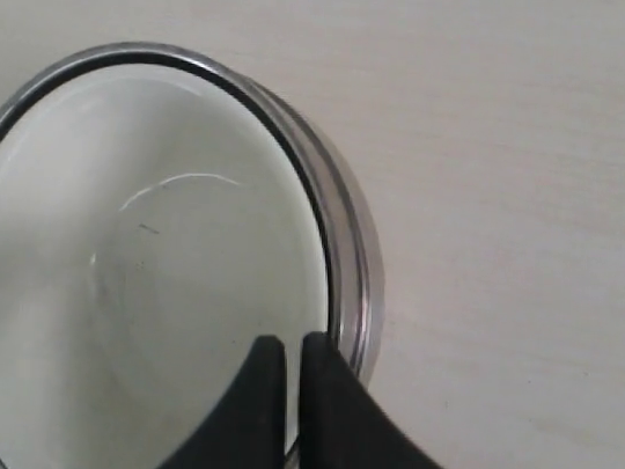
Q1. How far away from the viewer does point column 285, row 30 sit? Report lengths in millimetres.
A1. 222

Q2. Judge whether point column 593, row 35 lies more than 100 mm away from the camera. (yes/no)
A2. yes

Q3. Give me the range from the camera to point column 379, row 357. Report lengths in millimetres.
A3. 204

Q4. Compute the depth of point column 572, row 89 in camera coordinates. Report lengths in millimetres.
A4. 182

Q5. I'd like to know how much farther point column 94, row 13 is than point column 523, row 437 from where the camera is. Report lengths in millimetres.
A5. 76

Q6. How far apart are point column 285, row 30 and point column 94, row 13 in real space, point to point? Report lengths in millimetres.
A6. 101

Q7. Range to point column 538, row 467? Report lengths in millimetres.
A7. 183

